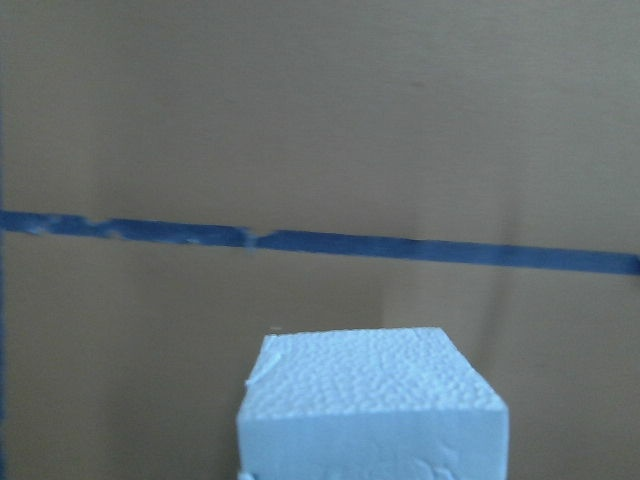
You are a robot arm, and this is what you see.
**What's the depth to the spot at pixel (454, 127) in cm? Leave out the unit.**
20.9

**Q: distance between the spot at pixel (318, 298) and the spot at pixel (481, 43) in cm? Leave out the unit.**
13.6

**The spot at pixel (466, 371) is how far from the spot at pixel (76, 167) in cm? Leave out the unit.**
19.2

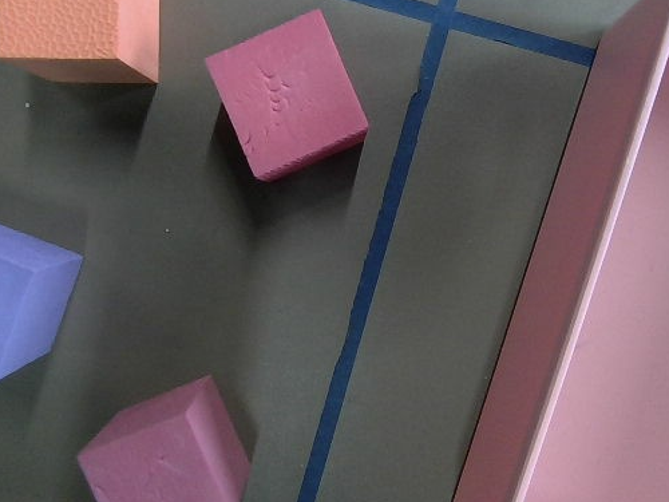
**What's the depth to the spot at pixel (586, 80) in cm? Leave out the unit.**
34.4

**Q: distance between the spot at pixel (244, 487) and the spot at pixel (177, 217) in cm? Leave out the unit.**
16.3

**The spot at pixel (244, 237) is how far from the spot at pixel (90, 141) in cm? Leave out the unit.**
10.3

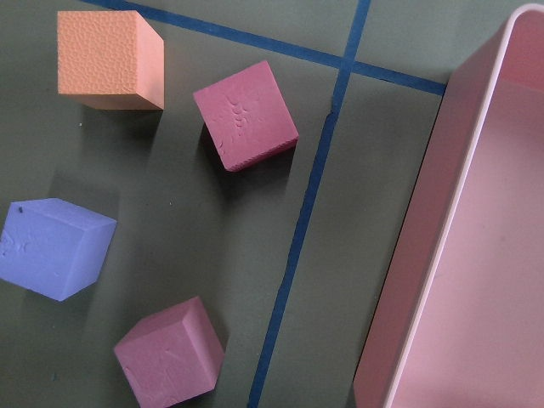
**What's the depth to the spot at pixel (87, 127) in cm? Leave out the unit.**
35.0

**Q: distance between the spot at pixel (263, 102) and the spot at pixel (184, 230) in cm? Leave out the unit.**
13.9

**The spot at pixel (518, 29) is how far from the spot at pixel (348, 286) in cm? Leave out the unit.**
23.1

